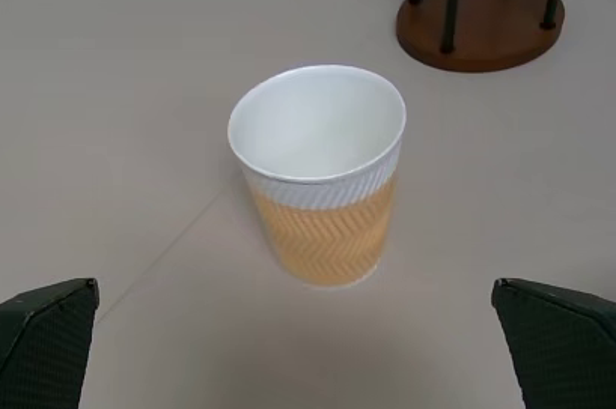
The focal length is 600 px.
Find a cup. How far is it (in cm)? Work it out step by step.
Pixel: (315, 131)
Edges: (294, 274), (325, 65)
Size in pixels = sqrt((325 - 294)**2 + (274 - 65)**2) = 211 px
Actual size ~ 9.7 cm
Depth = focal length * actual size / size in pixels = 600 * 9.7 / 211 = 27.6 cm
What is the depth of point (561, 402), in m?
0.083
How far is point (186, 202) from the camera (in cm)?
35.4
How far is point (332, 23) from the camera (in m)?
0.438
